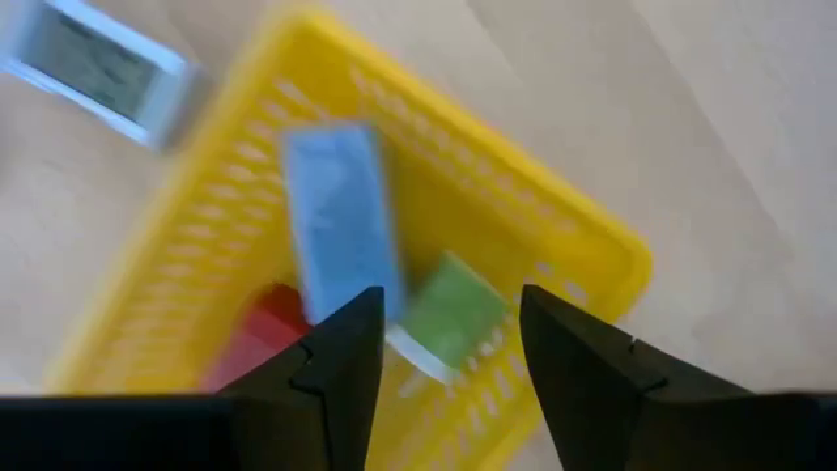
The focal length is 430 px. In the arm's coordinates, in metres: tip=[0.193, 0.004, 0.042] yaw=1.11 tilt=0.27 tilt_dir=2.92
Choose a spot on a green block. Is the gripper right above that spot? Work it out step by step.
Green block: at (451, 312)
Where the gripper would land: (455, 285)
Offset right in the picture ≈ 0.000 m
Offset up in the picture ≈ -0.008 m
Picture right, in the arm's axes = (cos(yaw), sin(yaw)) = (cos(1.11), sin(1.11)) = (0.445, 0.896)
Picture up, in the arm's axes = (-sin(yaw), cos(yaw)) = (-0.896, 0.445)
Move = offset right · picture right + offset up · picture up = 0.000 · (0.445, 0.896) + (-0.008) · (-0.896, 0.445) = (0.007, -0.004) m
New position = tip + move = (0.193, 0.004) + (0.007, -0.004) = (0.200, 0.000) m
Length of the move = √(0.007² + (-0.004)²) = 0.008 m
Lined up (within 0.02 m)? 0.008 < 0.02, so yes
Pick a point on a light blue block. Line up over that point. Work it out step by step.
Light blue block: at (338, 216)
Where the gripper would land: (455, 285)
Offset right in the picture ≈ -0.031 m
Offset up in the picture ≈ 0.022 m
Picture right, in the arm's axes = (cos(yaw), sin(yaw)) = (cos(1.11), sin(1.11)) = (0.445, 0.896)
Picture up, in the arm's axes = (-sin(yaw), cos(yaw)) = (-0.896, 0.445)
Move = offset right · picture right + offset up · picture up = -0.031 · (0.445, 0.896) + 0.022 · (-0.896, 0.445) = (-0.034, -0.018) m
New position = tip + move = (0.193, 0.004) + (-0.034, -0.018) = (0.159, -0.014) m
Length of the move = √((-0.034)² + (-0.018)²) = 0.038 m
Lined up before moving (within 0.02 m)? 0.038 ≥ 0.02, so no
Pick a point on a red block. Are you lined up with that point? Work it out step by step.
Red block: at (264, 335)
Where the gripper would land: (455, 285)
Offset right in the picture ≈ -0.059 m
Offset up in the picture ≈ -0.016 m
Picture right, in the arm's axes = (cos(yaw), sin(yaw)) = (cos(1.11), sin(1.11)) = (0.445, 0.896)
Picture up, in the arm's axes = (-sin(yaw), cos(yaw)) = (-0.896, 0.445)
Move = offset right · picture right + offset up · picture up = -0.059 · (0.445, 0.896) + (-0.016) · (-0.896, 0.445) = (-0.012, -0.060) m
New position = tip + move = (0.193, 0.004) + (-0.012, -0.060) = (0.181, -0.056) m
Length of the move = √((-0.012)² + (-0.060)²) = 0.061 m
Lined up (within 0.02 m)? 0.061 ≥ 0.02, so no
